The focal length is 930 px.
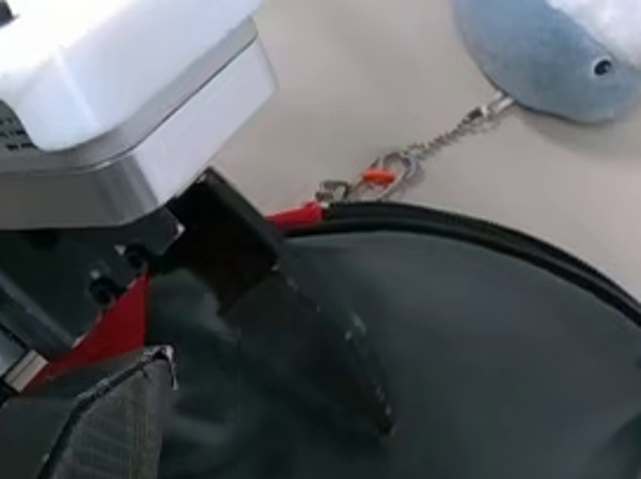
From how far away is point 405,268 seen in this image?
26.1 centimetres

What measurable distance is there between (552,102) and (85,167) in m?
0.24

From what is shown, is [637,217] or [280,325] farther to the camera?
[637,217]

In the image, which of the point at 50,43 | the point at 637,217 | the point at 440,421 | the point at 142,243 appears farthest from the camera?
the point at 637,217

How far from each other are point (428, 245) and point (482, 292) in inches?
0.83

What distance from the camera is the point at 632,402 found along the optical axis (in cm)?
24.3

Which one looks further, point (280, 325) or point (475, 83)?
point (475, 83)

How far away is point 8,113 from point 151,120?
1.8 centimetres

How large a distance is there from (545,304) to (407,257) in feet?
0.14

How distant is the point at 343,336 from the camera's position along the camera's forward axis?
0.692ft

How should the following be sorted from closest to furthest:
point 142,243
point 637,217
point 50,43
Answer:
point 50,43 → point 142,243 → point 637,217

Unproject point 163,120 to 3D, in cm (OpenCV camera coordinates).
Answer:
(-2.1, -1.6, 13.0)

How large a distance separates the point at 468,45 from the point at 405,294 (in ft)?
0.41

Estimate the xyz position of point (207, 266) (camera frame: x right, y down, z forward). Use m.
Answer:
(-0.025, 0.006, 0.207)

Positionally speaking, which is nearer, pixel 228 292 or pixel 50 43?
pixel 50 43

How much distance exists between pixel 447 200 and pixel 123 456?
0.749 ft

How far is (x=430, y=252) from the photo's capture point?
266 millimetres

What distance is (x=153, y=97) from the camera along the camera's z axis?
128 millimetres

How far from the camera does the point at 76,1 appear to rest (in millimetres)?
129

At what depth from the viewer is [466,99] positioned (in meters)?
0.34

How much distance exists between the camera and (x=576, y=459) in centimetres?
23.4

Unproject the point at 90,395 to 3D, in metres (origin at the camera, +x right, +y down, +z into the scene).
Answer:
(-0.021, 0.014, 0.084)

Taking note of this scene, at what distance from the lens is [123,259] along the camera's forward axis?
17.4 cm
